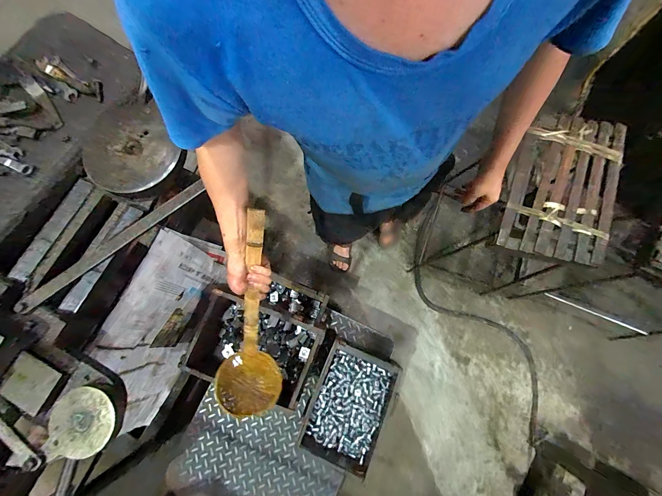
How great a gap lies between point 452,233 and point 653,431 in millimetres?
1179

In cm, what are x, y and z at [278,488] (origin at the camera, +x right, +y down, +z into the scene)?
(-18.4, 84.2, 99.6)

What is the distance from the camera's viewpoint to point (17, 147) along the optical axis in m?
0.589

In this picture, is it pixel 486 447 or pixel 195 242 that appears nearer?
pixel 195 242

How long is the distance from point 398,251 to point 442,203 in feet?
1.012

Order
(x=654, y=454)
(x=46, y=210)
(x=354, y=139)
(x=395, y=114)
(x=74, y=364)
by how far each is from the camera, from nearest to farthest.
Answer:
(x=395, y=114)
(x=354, y=139)
(x=74, y=364)
(x=46, y=210)
(x=654, y=454)

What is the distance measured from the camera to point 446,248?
4.576 ft

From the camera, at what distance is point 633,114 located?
1.038m

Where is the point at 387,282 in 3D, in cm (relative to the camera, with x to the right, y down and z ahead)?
(26.9, 16.3, 134.8)

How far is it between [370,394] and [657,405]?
135.5 centimetres

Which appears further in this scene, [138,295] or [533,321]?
[533,321]

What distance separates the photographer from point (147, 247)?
65.1cm

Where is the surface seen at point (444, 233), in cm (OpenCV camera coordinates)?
(55.1, -7.1, 138.1)

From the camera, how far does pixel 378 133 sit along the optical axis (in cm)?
30.7

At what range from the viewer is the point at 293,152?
5.028 ft

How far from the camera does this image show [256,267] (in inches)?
21.18

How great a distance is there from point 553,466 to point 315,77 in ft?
5.207

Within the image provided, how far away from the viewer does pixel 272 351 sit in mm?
829

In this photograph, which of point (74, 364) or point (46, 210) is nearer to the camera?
point (74, 364)

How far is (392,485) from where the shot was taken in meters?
1.240

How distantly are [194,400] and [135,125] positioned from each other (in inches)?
46.53

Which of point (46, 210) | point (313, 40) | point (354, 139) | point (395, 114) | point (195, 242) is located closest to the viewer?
point (313, 40)

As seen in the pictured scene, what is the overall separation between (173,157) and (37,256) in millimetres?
309
